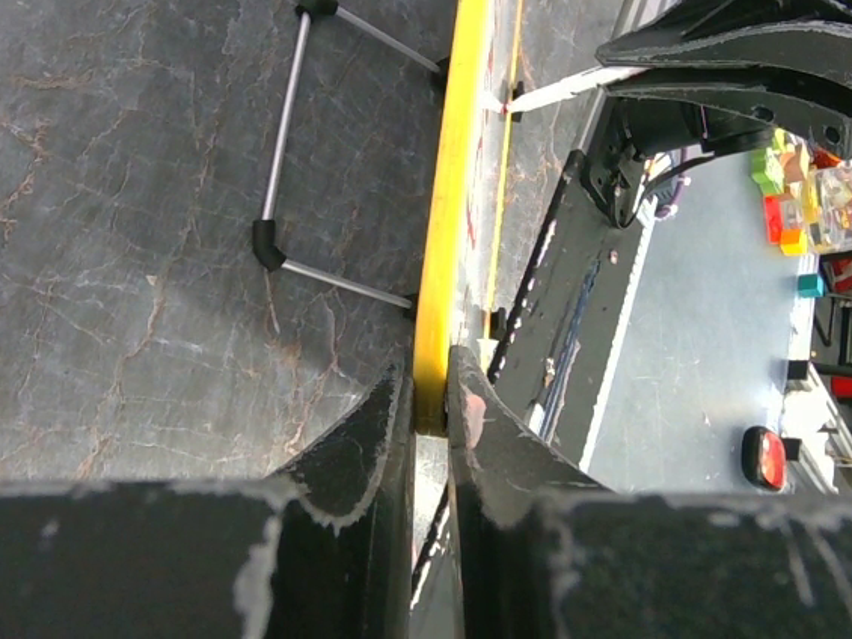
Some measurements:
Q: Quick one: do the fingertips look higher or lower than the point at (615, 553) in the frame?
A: higher
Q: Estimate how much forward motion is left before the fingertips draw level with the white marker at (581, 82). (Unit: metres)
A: 0.197 m
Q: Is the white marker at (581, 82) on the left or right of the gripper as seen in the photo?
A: right
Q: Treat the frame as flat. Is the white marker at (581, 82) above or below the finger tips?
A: above
